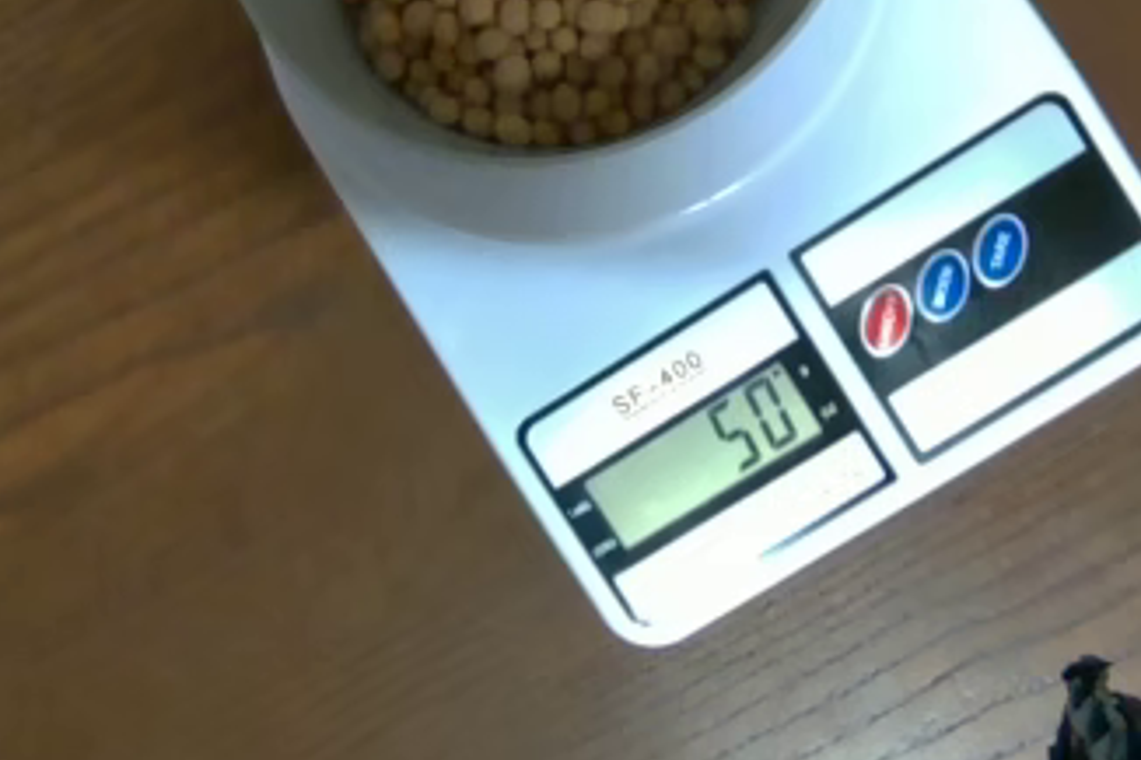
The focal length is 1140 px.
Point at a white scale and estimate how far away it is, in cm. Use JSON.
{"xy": [747, 365], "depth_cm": 25.4}
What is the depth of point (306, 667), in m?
0.286
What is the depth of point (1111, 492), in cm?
26.0
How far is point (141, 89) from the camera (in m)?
0.298
